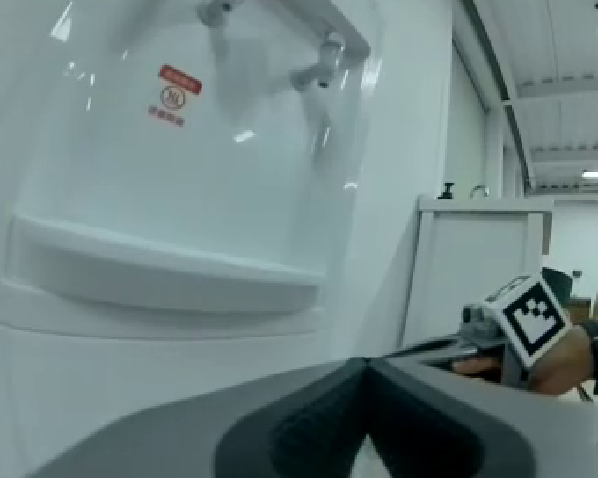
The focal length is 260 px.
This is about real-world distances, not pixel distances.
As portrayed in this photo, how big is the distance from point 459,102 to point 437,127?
1.157 m

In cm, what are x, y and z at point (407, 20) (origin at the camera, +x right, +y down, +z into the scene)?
(42.4, -98.4, 89.7)

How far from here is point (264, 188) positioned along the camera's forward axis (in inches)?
9.89

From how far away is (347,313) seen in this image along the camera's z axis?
0.734 m

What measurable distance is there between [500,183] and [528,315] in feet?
9.481

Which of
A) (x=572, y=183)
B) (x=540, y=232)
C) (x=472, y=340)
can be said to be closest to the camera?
(x=472, y=340)

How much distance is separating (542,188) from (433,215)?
4982mm

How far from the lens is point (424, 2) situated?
1014 mm

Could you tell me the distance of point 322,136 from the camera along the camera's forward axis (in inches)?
11.33

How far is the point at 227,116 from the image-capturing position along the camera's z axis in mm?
222

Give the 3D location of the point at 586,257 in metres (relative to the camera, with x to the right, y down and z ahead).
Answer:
(4.869, 0.385, 2.878)

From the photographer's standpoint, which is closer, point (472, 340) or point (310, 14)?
point (472, 340)

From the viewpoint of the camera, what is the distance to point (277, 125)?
25.3 cm

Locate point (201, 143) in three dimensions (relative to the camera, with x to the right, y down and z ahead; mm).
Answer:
(-81, -76, 210)

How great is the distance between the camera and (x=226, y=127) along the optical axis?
0.728 ft

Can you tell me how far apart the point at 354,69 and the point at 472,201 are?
763 millimetres

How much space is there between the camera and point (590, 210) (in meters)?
2.916

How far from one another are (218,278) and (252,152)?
12.3cm

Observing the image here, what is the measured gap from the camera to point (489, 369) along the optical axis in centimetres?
18.4

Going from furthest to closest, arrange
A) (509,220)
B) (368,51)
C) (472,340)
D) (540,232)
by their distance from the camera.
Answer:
(509,220) → (540,232) → (368,51) → (472,340)

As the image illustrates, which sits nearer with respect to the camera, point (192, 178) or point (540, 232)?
point (192, 178)

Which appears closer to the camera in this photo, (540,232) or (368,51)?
(368,51)

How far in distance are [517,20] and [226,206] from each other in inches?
116.66
